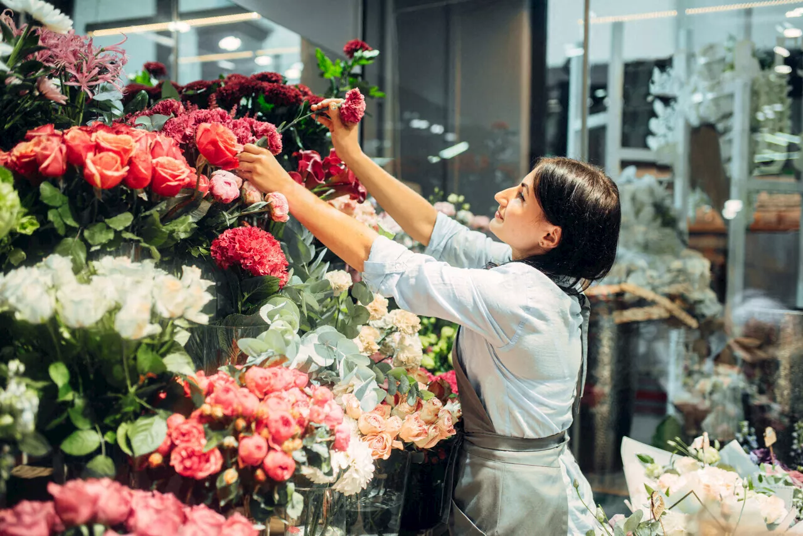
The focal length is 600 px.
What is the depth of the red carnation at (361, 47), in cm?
165.8
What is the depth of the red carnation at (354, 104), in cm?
139.3
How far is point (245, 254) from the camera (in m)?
1.113
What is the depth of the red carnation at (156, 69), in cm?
164.9
